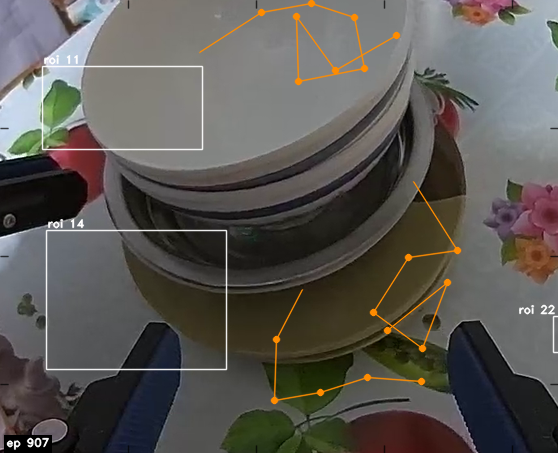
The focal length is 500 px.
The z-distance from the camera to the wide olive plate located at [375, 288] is 18.0cm.
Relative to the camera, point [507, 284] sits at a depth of 19.8cm.
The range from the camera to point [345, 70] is 13.5cm.
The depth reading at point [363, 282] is 18.2cm.
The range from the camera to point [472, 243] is 21.1cm.
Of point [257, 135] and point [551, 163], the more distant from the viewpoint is point [551, 163].
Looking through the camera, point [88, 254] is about 24.7cm away.
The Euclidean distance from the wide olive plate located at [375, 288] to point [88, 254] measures 15.0cm.
